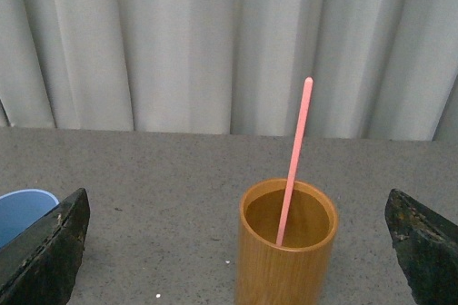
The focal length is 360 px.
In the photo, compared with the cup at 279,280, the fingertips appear higher.
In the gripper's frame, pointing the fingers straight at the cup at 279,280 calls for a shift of 5.5 cm right and 18.8 cm down.
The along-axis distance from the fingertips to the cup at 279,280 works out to 10.9 cm.
